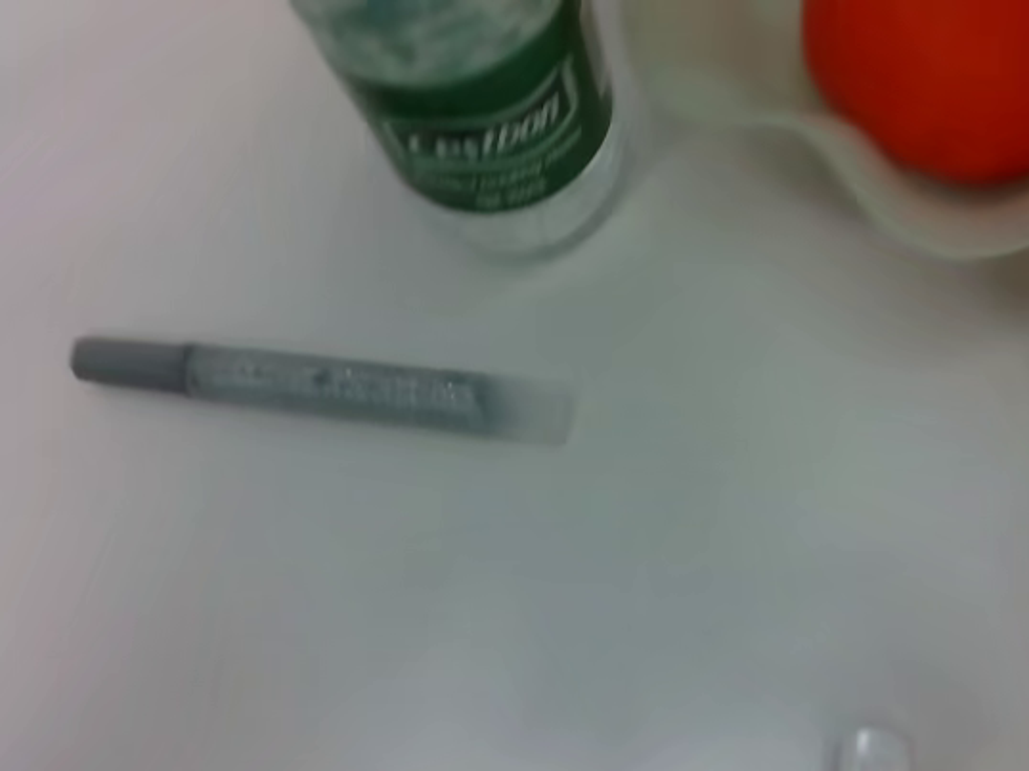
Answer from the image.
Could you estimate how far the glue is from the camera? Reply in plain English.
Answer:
About 0.294 meters from the camera.
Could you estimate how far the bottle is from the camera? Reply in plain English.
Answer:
About 0.243 meters from the camera.
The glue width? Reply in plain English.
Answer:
0.015 meters or so.
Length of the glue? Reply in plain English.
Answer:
Estimated 0.132 meters.
